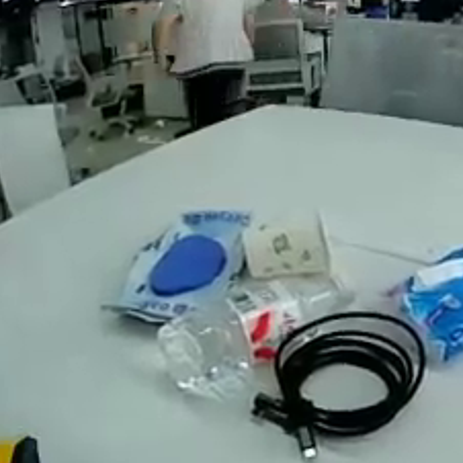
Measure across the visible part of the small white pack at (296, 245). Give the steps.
Physical size: about 8.4 cm
Edge pixels: (244, 247), (326, 244)
Size in the image = sqrt((326 - 244)^2 + (247 - 244)^2) = 82 px
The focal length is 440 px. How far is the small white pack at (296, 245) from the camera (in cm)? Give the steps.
Distance from the camera = focal length * physical size / size in the image = 440 * 8.4 / 82 = 45.1 cm
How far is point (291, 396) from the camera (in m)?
0.313
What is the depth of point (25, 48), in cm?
464.8
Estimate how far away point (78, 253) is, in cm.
56.1
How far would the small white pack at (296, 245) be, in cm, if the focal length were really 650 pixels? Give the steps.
Distance from the camera = focal length * physical size / size in the image = 650 * 8.4 / 82 = 66.6 cm
